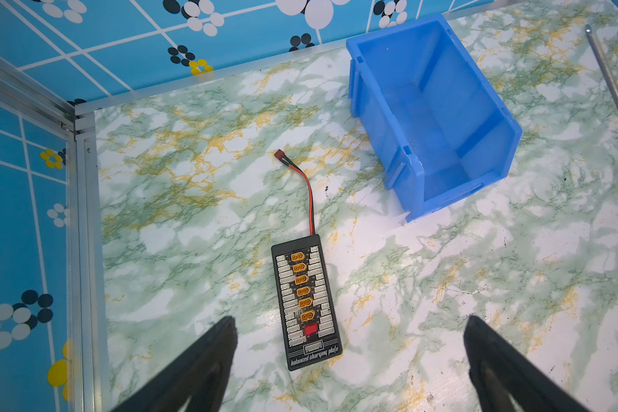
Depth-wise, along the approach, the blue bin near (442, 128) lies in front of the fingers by 0.355 m.
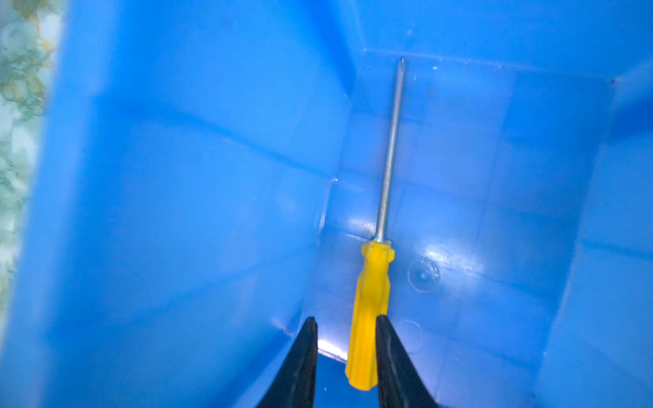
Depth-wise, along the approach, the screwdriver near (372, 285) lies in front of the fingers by 0.023 m.
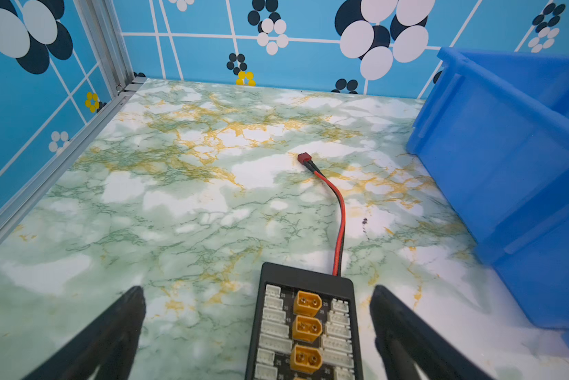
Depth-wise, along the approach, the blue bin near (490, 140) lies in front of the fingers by 0.129 m.
